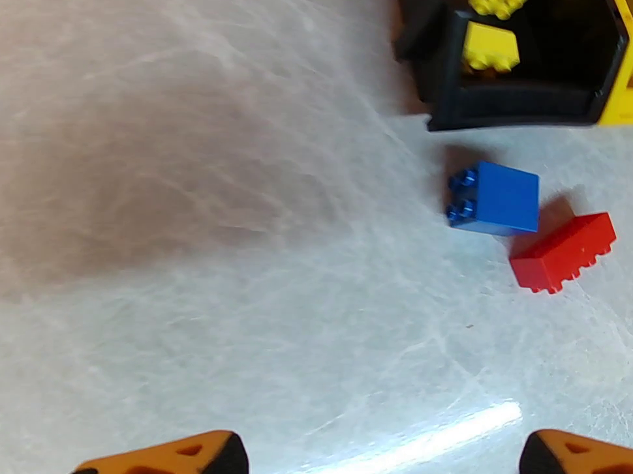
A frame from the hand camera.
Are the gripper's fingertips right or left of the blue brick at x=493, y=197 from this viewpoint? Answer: left
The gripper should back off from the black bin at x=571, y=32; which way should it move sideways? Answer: left
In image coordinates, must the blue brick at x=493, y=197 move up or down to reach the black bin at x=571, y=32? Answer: up
